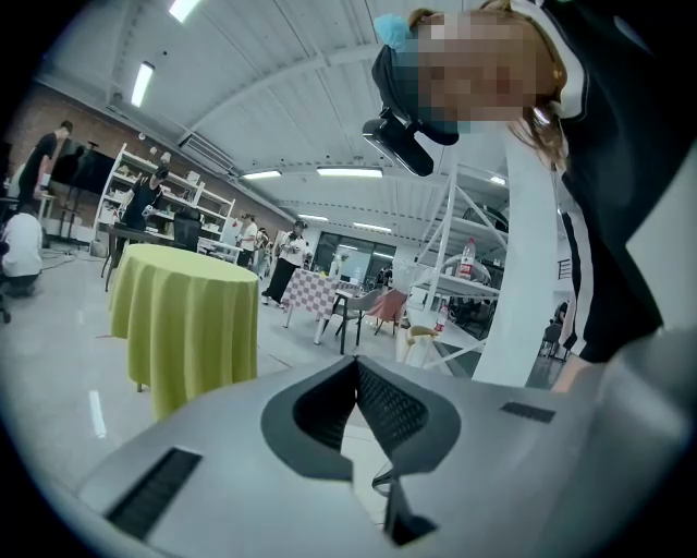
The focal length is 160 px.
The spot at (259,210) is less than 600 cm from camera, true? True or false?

True.

